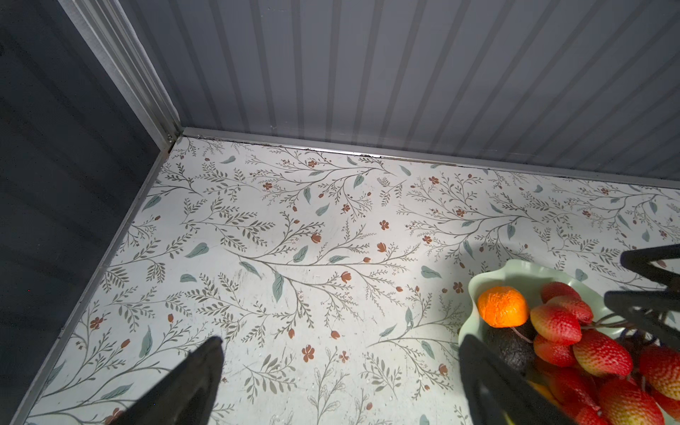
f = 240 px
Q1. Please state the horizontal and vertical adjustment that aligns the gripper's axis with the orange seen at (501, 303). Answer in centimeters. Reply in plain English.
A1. The in-plane displacement from the gripper axis to the orange seen at (501, 303) amounts to 19.4 cm right and 12.9 cm down.

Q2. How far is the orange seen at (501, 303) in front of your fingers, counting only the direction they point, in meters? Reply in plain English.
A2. The forward distance from the fingertips along the tool axis to the orange seen at (501, 303) is 0.143 m.

